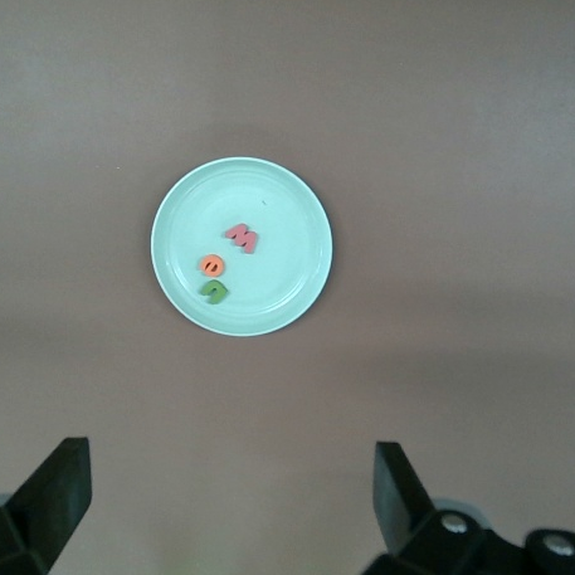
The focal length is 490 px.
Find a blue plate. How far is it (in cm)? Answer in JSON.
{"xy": [274, 282], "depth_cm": 56.0}
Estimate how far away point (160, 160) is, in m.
0.54
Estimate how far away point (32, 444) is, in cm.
61.7
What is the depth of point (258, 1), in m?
0.51
